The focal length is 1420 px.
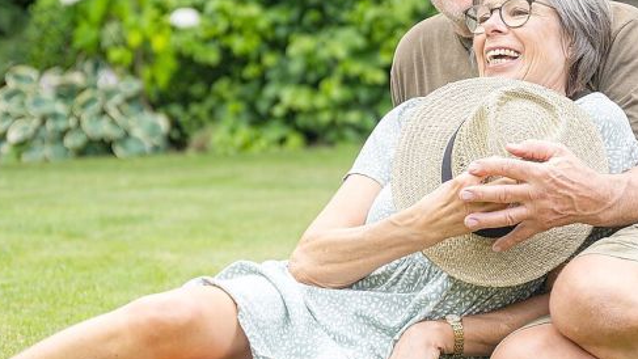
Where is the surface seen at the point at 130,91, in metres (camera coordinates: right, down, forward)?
(-1.26, -0.59, 9.59)

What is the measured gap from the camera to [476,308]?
3.00 m

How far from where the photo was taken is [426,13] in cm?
974

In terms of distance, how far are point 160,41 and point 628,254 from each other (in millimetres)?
7123

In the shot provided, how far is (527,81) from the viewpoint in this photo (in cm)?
295

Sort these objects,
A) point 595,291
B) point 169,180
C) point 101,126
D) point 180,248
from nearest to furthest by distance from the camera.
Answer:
point 595,291 → point 180,248 → point 169,180 → point 101,126

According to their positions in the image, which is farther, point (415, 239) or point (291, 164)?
point (291, 164)

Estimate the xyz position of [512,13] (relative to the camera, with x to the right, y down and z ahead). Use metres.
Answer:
(0.42, -0.35, 3.03)

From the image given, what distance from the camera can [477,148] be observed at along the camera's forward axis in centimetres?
276

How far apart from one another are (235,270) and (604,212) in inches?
30.5

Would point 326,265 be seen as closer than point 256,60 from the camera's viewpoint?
Yes

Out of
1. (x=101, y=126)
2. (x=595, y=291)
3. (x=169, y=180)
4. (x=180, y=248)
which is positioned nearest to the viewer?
(x=595, y=291)

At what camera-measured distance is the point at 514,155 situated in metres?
2.71

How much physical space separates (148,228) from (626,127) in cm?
347

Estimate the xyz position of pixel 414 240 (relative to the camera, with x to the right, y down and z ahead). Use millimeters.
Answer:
(186, 118, 2763)

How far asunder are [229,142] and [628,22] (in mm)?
6674

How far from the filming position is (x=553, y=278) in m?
3.05

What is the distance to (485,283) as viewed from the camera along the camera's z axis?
111 inches

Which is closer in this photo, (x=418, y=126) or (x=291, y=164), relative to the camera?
(x=418, y=126)

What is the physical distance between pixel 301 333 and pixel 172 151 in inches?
279

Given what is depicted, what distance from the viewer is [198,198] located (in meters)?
7.16

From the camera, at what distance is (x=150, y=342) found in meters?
2.66

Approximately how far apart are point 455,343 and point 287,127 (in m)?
7.02
